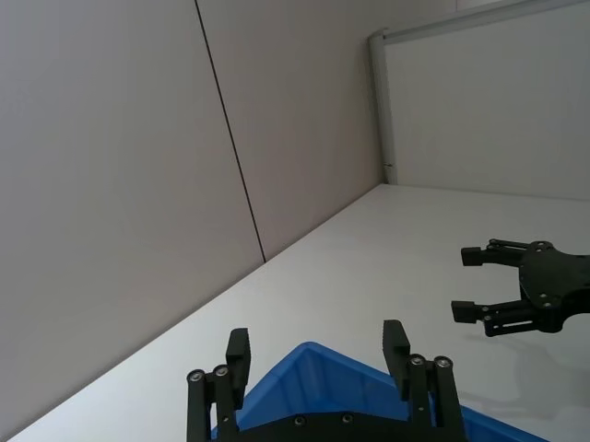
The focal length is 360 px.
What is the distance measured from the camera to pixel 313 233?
0.742 meters

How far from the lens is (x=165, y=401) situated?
0.417m

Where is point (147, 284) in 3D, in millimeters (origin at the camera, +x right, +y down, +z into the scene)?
(-211, 98, 512)

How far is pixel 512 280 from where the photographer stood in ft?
1.636

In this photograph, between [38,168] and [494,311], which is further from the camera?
[38,168]

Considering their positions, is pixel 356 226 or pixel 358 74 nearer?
pixel 356 226

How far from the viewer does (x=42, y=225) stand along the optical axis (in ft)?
1.337

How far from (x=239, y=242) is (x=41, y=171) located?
311mm

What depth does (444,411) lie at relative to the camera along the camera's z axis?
13.9 centimetres

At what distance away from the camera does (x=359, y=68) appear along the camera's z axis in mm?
812

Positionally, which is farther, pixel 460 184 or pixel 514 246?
pixel 460 184

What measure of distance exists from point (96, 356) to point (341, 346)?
317 millimetres

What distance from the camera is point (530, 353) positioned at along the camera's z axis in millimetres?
384

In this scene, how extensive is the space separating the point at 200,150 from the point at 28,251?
257mm

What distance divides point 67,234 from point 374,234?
1.649 ft

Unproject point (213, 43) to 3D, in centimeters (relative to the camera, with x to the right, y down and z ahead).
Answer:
(-12.5, -26.0, 54.5)

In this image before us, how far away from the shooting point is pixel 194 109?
0.536m

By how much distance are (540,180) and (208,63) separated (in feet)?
2.107

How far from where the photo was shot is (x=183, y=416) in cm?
39.6

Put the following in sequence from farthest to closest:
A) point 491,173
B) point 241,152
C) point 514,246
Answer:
1. point 491,173
2. point 241,152
3. point 514,246

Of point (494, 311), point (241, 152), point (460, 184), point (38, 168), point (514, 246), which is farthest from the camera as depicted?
point (460, 184)

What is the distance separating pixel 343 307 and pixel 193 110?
0.361 meters

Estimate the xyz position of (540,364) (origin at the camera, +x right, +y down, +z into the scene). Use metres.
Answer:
(0.251, 0.153, 0.370)
